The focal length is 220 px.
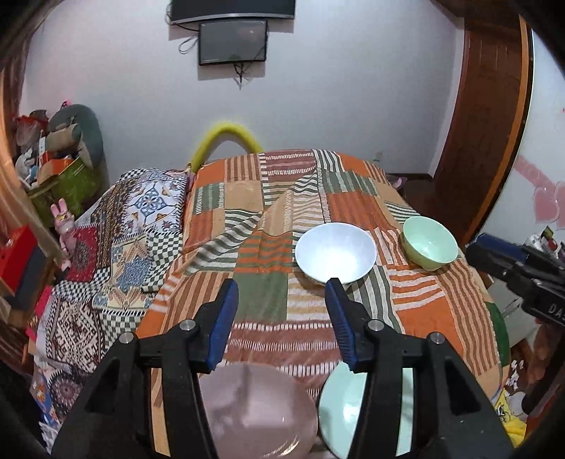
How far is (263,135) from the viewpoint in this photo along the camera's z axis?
1.36 metres

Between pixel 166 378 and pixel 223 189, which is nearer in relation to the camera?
pixel 166 378

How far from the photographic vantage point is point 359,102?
1338 millimetres

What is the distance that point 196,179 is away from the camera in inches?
27.28

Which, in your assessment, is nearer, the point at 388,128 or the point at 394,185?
the point at 394,185

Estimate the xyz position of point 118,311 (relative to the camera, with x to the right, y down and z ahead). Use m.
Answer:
(-0.402, 0.202, 0.387)

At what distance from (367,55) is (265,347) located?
1.72 metres

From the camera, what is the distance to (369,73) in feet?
3.89

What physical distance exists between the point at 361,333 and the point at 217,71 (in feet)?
4.61

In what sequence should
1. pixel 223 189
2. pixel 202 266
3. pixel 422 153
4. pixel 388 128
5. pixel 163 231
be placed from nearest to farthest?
1. pixel 202 266
2. pixel 163 231
3. pixel 223 189
4. pixel 388 128
5. pixel 422 153

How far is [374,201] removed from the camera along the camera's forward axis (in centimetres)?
59.1

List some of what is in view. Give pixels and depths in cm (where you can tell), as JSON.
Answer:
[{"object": "green bowl", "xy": [429, 242], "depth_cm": 41.9}, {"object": "pink plate", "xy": [258, 413], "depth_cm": 19.6}, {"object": "white bowl", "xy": [335, 256], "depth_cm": 41.0}, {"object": "pale green plate", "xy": [339, 417]}, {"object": "bed", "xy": [441, 318], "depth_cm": 27.7}]

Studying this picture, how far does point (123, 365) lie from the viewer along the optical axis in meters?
0.05

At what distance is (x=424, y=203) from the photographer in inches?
66.72

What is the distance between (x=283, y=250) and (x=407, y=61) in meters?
1.84

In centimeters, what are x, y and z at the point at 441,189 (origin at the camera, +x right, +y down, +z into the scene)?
(167.6, -41.1, 182.5)

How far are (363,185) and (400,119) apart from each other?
1381 mm

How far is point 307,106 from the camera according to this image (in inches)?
50.91
